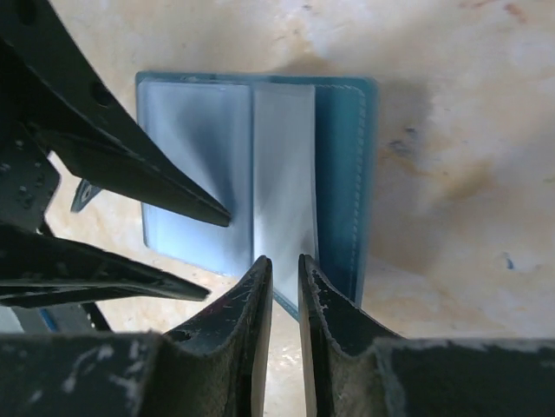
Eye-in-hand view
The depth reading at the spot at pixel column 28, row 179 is 150 mm.
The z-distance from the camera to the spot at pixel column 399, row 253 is 155 mm.
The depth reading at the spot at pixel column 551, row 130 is 116 mm.
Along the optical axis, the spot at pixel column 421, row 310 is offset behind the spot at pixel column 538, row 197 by 33 mm.
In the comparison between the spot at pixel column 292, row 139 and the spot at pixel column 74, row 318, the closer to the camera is the spot at pixel column 292, row 139.
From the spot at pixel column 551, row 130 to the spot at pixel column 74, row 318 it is 359 mm.
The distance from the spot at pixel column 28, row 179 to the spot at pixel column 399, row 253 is 152 mm.
